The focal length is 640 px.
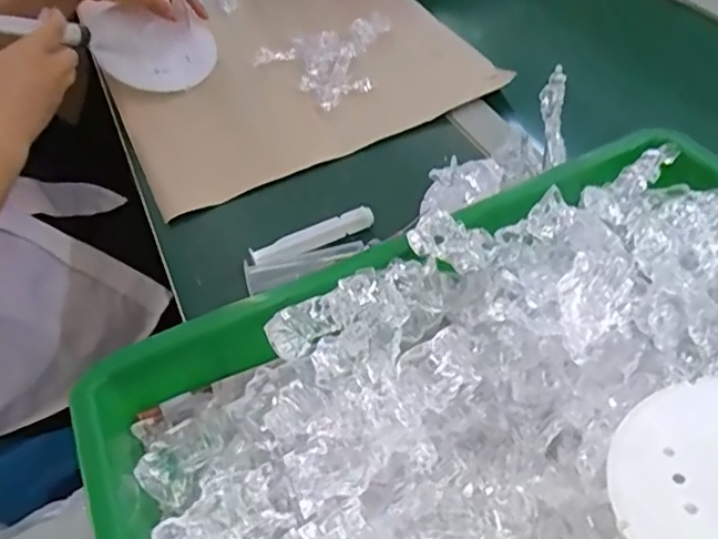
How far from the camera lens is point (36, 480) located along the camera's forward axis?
2.439ft

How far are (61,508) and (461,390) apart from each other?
1.503 feet

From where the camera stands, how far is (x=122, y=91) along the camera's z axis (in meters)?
0.681

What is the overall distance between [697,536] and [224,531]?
208 mm

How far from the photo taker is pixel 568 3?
891mm

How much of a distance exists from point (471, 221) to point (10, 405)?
1.629 ft

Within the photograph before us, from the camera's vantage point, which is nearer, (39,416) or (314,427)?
(314,427)

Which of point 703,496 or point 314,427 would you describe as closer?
point 703,496

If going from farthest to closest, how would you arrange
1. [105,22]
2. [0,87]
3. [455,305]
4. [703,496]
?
[105,22]
[0,87]
[455,305]
[703,496]

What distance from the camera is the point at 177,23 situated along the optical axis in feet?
2.284

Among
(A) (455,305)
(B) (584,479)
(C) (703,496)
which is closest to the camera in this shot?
(C) (703,496)

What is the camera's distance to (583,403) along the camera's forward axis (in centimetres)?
33.7

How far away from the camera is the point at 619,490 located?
29.0 centimetres

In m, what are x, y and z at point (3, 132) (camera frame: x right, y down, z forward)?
(-0.283, -0.109, 0.512)

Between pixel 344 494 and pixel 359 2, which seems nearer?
pixel 344 494

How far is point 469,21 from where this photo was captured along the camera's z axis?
1.006 m

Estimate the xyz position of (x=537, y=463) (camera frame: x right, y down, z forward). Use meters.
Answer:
(0.094, 0.101, 0.334)

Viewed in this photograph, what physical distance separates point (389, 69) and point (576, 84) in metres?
0.415

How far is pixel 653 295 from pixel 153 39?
1.860 ft

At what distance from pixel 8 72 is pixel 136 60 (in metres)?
0.157

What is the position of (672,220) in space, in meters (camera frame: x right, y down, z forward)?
(0.182, -0.029, 0.370)

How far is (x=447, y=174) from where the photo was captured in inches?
20.12

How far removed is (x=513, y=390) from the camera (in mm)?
359
